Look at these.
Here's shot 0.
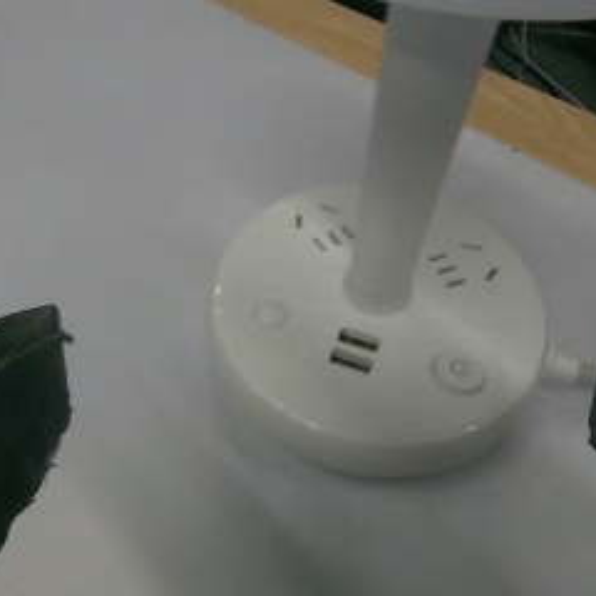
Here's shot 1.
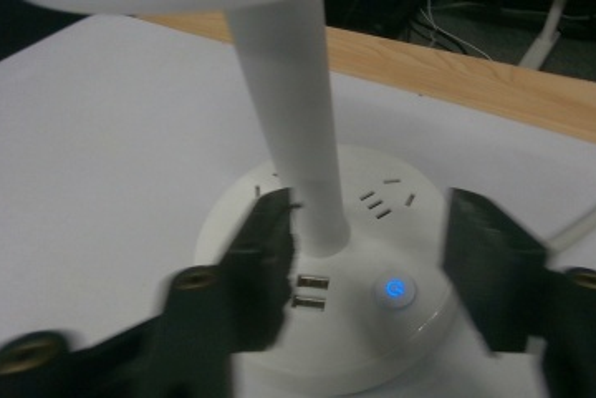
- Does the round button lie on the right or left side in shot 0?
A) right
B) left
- A)
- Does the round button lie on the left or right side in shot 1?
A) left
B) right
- B)
